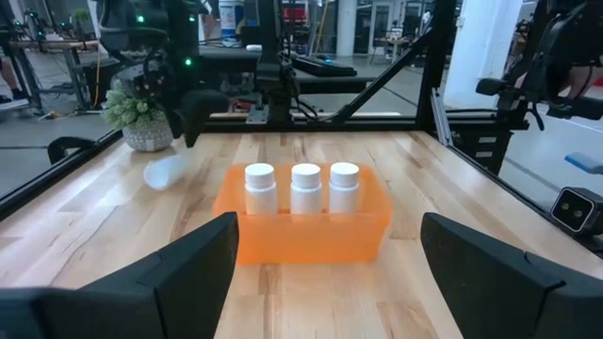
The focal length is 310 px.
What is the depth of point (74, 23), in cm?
337.6
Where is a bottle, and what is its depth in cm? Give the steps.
Pixel: (260, 184)
Edges: (245, 188), (275, 188)
Apparent size = 275 - 245 = 30 px
Real size ≈ 3.4 cm
Distance = focal length × real size / apparent size = 310 × 3.4 / 30 = 35.1 cm
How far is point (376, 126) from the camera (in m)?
0.780
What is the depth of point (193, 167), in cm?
58.2
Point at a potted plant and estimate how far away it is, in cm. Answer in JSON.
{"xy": [130, 113], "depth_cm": 59.0}
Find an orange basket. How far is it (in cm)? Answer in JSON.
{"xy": [281, 238], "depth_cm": 32.7}
